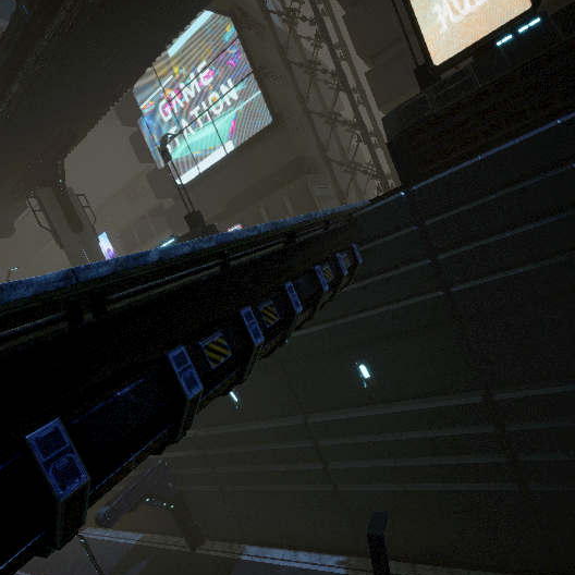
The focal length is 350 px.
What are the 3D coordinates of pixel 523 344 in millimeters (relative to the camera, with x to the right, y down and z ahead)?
(5998, 1470, 9019)

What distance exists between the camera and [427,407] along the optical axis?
10365mm

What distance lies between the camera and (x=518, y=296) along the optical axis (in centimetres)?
859

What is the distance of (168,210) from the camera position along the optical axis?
26668 mm

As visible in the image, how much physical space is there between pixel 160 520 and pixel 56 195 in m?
20.1

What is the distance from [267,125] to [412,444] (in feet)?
60.6

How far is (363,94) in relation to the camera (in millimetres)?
23039

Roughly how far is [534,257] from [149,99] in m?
25.5

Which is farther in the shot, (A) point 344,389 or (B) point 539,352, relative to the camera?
(A) point 344,389

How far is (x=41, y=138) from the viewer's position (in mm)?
19444

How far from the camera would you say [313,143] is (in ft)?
78.4

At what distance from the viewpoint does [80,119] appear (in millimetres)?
19271

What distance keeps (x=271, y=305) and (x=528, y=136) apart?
688cm

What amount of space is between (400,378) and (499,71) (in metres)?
8.23

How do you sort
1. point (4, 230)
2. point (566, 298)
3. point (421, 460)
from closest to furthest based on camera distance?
point (566, 298), point (421, 460), point (4, 230)

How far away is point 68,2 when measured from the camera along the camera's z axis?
13119mm

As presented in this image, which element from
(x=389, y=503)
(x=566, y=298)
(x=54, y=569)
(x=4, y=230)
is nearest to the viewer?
(x=566, y=298)

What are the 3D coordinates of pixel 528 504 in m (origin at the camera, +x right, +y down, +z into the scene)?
(6.84, 6.19, 9.99)

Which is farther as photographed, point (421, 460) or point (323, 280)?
point (421, 460)

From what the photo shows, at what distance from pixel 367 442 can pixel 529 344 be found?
5742 millimetres

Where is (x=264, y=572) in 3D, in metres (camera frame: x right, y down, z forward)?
(-0.99, 11.87, 14.28)

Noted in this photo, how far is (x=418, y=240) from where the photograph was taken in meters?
9.24
